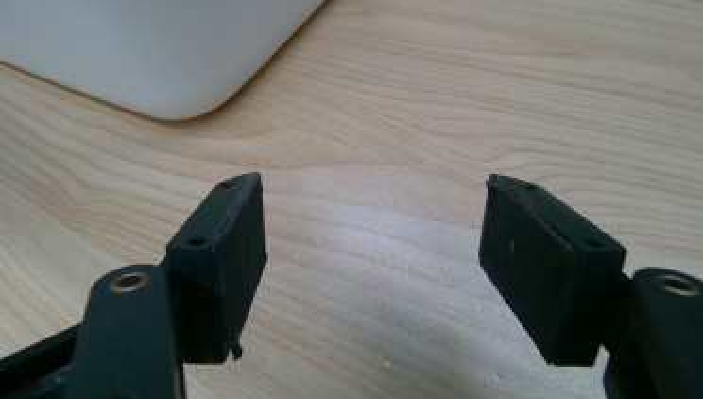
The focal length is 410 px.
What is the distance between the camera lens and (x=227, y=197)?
8.8cm

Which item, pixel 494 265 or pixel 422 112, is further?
pixel 422 112

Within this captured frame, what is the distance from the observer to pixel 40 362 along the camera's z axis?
62 mm

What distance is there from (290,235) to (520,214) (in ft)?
0.305

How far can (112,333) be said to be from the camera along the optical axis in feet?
0.182

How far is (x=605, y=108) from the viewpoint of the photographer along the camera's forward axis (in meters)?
0.177

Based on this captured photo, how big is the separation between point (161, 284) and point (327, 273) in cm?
8.6

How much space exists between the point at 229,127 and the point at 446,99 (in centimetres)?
10.3

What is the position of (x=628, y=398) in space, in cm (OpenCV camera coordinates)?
(4.2, 3.0, 6.4)

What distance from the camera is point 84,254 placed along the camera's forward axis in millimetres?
162

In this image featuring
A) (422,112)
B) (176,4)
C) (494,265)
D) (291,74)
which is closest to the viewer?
(494,265)

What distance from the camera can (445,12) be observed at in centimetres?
22.8

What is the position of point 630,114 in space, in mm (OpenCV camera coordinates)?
(117, -36, 174)

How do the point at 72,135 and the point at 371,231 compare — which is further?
the point at 72,135

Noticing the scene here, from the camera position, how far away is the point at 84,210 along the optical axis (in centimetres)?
17.5

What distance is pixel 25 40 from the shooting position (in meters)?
0.186

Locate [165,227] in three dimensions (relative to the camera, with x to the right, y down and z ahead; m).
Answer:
(-0.076, 0.012, 0.166)

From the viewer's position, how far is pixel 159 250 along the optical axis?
0.160m

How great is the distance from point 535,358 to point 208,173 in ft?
0.469

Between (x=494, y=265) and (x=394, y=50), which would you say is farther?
(x=394, y=50)

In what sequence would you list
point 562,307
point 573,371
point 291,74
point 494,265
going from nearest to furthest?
1. point 562,307
2. point 494,265
3. point 573,371
4. point 291,74

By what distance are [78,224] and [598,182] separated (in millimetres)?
211

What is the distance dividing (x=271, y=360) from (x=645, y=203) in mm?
142
